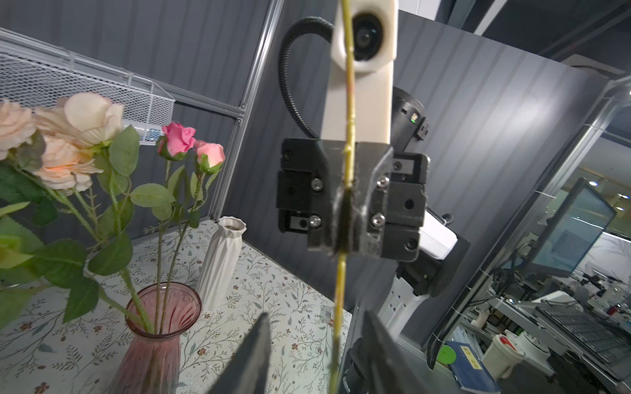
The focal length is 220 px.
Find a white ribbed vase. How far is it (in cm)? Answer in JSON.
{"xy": [226, 241], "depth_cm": 54.4}
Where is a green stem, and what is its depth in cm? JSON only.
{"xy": [141, 312], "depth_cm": 31.6}
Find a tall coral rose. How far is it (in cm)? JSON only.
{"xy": [66, 168], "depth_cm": 24.7}
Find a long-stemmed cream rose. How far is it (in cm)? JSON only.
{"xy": [84, 120], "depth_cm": 24.2}
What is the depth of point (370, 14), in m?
0.121
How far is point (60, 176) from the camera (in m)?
0.242
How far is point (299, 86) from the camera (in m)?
0.821
